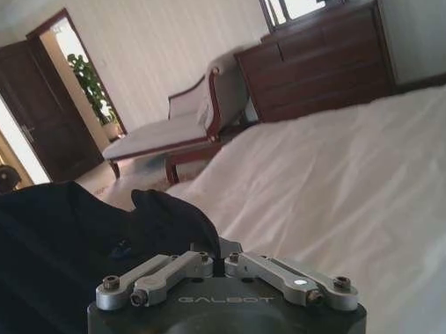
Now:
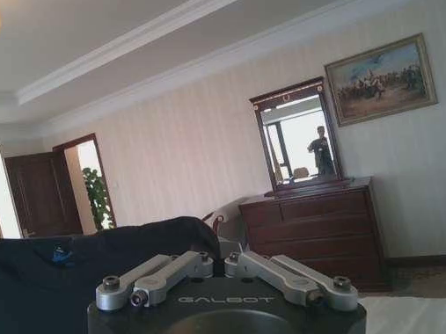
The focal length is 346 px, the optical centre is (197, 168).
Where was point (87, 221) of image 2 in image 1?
[86, 111]
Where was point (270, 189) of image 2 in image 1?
[266, 32]
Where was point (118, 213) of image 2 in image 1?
[113, 94]
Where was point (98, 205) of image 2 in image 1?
[93, 92]
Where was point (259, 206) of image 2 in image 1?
[256, 50]
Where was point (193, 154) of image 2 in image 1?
[177, 9]
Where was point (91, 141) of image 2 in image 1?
[65, 20]
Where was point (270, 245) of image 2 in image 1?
[272, 92]
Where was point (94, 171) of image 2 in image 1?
[80, 57]
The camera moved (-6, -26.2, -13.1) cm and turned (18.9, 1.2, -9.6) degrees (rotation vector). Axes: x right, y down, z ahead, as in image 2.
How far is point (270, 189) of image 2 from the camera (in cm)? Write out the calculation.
In image 1: (266, 32)
Lens distortion: small
With the camera's turn undone = (266, 32) rotated by (-18.9, -1.2, 9.6) degrees = (265, 164)
Disparity in y = 164 - 189 = -25 px
Pixels from centre = 164 - 168 = -4 px
Depth = (focal length * move down - pixels from centre * move ahead) / disparity = (346 * (-26.2) - (-4) * (-13.1)) / (-25) = (-9065.2 - 52.4) / (-25) = -9117.6 / (-25) = 364.7 cm
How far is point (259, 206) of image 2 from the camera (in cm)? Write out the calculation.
In image 1: (256, 50)
Lens distortion: small
With the camera's turn undone = (256, 50) rotated by (-18.9, -1.2, 9.6) degrees = (254, 178)
Disparity in y = 178 - 206 = -28 px
Pixels from centre = 178 - 168 = 10 px
Depth = (focal length * move down - pixels from centre * move ahead) / disparity = (346 * (-26.2) - 10 * (-13.1)) / (-28) = (-9065.2 - (-131)) / (-28) = -8934.2 / (-28) = 319.1 cm
